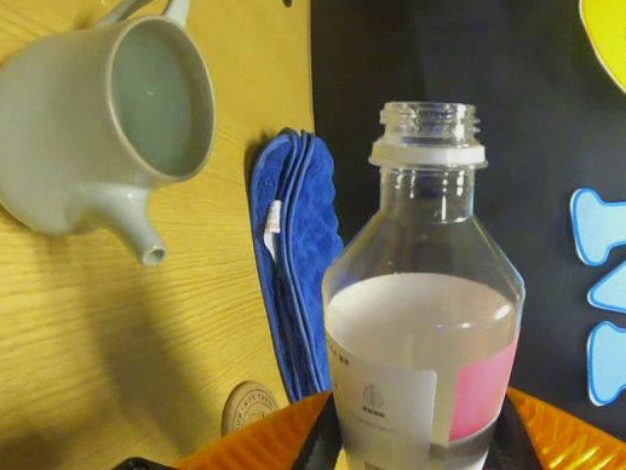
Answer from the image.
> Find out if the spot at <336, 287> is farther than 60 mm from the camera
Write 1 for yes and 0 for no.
1
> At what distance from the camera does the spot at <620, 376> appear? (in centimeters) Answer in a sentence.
From the viewpoint of this photo, the spot at <620, 376> is 42.9 cm away.
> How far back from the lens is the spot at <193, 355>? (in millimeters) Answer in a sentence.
Seen from the camera, the spot at <193, 355> lies at a depth of 212 mm.
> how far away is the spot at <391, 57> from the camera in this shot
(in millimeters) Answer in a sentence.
Relative to the camera, the spot at <391, 57> sits at a depth of 553 mm.
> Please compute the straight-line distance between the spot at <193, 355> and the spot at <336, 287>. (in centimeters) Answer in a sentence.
Measured point to point, the spot at <193, 355> and the spot at <336, 287> are 14.8 cm apart.
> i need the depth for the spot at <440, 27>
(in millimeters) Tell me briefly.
The depth of the spot at <440, 27> is 532 mm.
